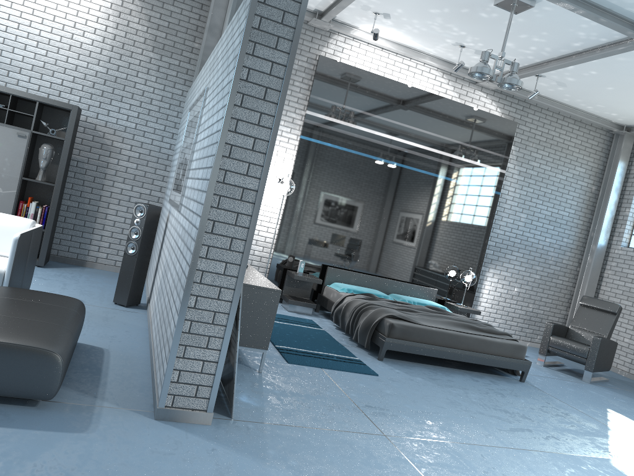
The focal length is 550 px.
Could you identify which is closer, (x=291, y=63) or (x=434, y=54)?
(x=291, y=63)

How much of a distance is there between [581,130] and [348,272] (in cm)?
483

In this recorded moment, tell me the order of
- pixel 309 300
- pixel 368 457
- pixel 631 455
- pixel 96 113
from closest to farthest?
pixel 368 457 → pixel 631 455 → pixel 96 113 → pixel 309 300

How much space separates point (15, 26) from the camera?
6.55 meters

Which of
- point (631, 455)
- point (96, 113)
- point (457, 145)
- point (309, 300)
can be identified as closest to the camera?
point (631, 455)

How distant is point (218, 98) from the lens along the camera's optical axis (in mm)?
3549

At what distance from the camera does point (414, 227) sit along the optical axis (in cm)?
832

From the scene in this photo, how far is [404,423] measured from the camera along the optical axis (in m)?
4.00

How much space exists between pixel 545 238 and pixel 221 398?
7301 mm

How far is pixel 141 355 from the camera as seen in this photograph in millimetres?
4112

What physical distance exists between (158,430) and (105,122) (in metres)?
5.08

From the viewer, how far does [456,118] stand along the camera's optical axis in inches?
328

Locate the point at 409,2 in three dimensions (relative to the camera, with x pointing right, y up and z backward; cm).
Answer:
(108, 275, -641)

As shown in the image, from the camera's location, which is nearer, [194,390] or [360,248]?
[194,390]

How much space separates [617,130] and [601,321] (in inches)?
134

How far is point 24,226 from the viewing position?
15.7ft

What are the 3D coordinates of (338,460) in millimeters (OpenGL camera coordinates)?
(124, -1257, -3101)

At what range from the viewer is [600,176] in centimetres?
950

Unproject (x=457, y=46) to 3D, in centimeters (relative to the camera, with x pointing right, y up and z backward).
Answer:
(191, 259, -743)

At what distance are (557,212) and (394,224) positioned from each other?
10.2 ft

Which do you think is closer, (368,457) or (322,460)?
(322,460)

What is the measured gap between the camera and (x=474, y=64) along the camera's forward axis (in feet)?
26.2

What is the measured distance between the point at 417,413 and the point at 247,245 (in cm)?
213
